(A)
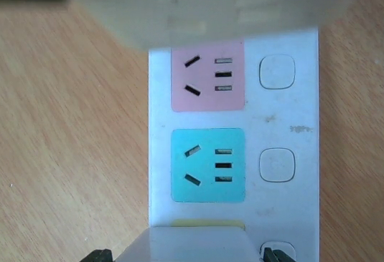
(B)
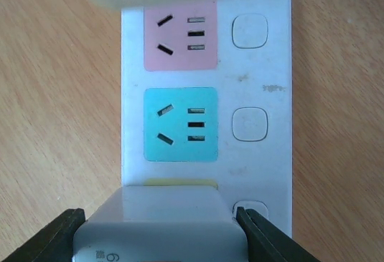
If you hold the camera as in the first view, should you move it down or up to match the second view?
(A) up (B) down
(B) down

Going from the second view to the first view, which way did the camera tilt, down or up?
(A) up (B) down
(A) up

